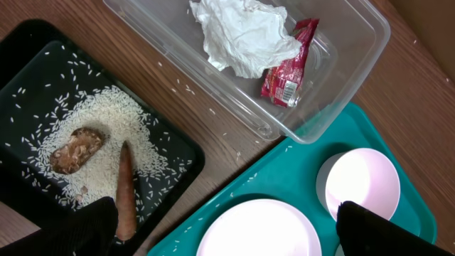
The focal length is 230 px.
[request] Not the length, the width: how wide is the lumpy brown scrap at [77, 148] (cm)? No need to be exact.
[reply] About 3 centimeters.
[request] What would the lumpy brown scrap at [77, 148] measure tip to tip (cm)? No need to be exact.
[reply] About 7 centimeters.
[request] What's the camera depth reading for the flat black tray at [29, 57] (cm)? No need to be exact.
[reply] About 29 centimeters.
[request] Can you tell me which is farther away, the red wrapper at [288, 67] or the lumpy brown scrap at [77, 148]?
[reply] The red wrapper.
